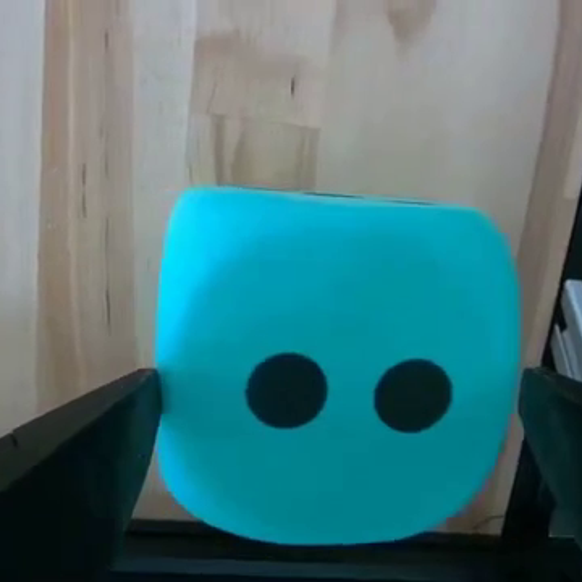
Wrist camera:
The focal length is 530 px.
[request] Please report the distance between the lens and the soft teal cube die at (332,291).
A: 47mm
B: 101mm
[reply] B: 101mm
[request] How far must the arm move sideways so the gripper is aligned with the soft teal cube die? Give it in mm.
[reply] 3mm left
